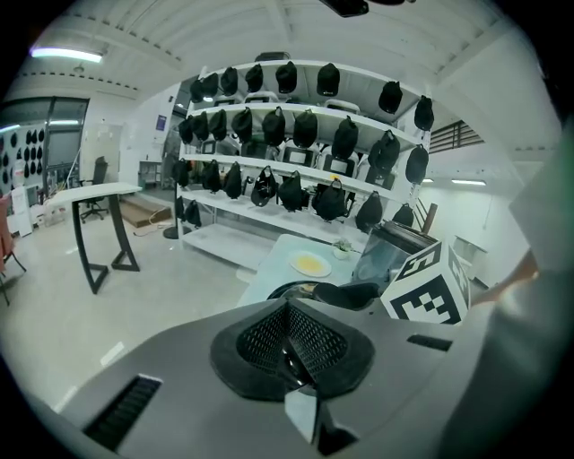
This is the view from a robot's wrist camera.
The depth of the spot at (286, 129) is 1.100m.
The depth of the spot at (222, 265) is 1.338m.
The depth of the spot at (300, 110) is 0.713m.
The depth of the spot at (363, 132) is 0.783m.
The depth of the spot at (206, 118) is 0.850m.
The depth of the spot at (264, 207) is 1.219m.
